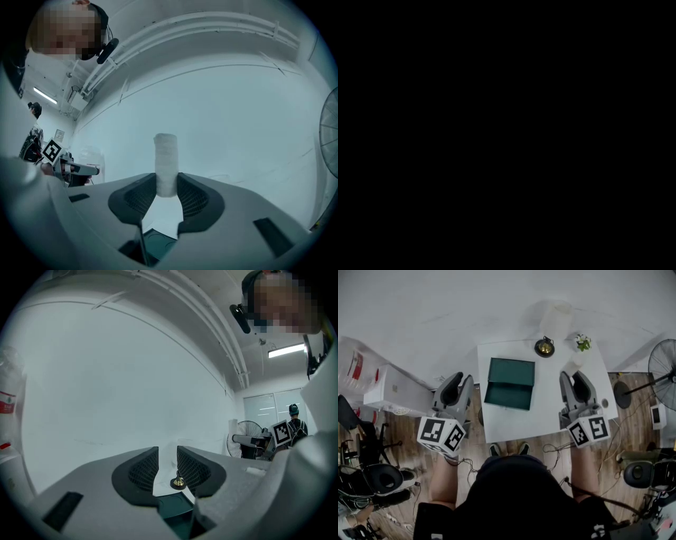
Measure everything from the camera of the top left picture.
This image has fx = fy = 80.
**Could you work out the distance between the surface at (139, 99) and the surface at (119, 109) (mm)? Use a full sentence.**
The surface at (139, 99) and the surface at (119, 109) sit about 397 mm from each other.

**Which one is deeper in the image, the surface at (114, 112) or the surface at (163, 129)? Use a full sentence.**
Between the surface at (114, 112) and the surface at (163, 129), the one that lies farther from the camera is the surface at (114, 112).

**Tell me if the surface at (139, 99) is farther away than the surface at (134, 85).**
Nope

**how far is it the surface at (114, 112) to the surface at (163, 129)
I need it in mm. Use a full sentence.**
The distance separating the surface at (114, 112) and the surface at (163, 129) is roughly 974 mm.

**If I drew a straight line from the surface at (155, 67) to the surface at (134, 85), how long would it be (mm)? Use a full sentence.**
The estimated distance from the surface at (134, 85) to the surface at (155, 67) is 506 mm.

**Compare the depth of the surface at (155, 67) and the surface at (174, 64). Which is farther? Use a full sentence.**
Between the surface at (155, 67) and the surface at (174, 64), the one lying at greater depth is the surface at (155, 67).

